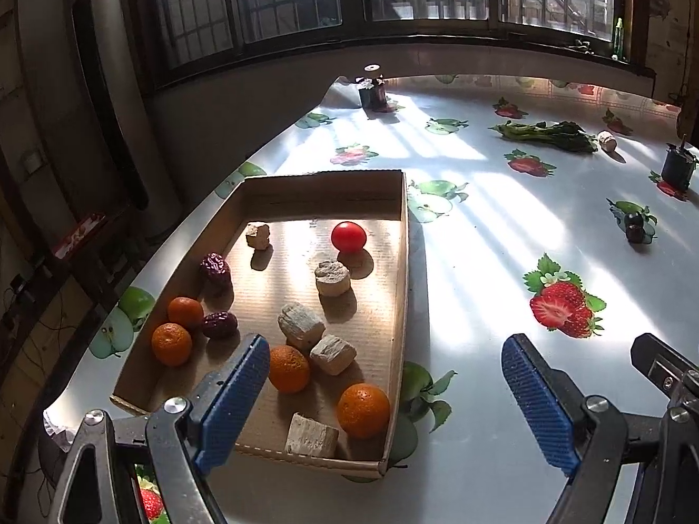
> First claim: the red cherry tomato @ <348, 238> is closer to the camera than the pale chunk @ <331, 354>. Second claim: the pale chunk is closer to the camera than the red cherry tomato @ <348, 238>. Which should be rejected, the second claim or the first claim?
the first claim
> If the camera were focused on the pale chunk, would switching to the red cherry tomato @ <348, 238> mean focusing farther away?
yes
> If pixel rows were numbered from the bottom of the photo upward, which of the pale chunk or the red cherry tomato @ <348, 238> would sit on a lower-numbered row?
the pale chunk
